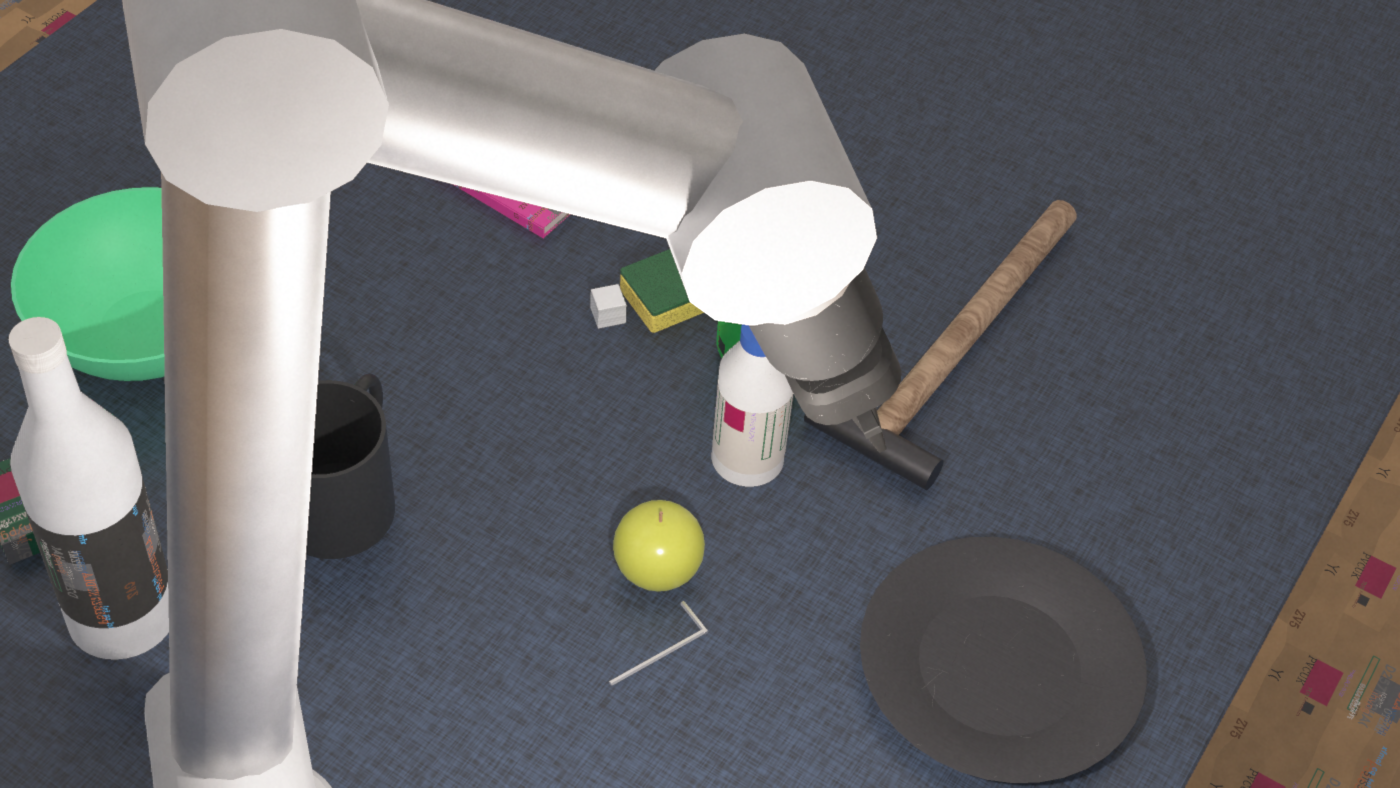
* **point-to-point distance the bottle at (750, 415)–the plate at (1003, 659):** 0.8 ft.
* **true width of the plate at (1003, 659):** 0.7 ft.
